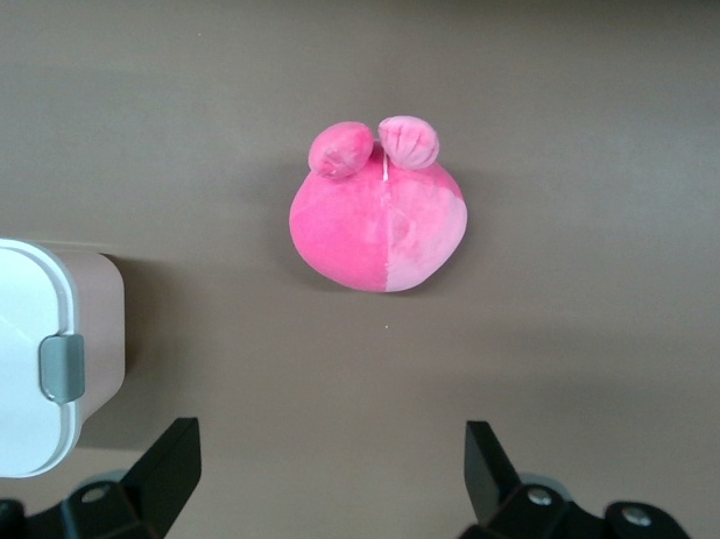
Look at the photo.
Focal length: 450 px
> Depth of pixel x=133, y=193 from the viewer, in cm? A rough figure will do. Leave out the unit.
57
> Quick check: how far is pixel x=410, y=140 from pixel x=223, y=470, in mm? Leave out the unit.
498
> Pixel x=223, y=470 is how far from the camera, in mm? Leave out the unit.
607
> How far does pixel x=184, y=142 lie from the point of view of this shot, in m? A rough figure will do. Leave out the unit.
0.56
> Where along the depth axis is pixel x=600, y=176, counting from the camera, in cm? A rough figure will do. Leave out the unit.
54
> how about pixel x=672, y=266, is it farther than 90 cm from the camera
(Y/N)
N
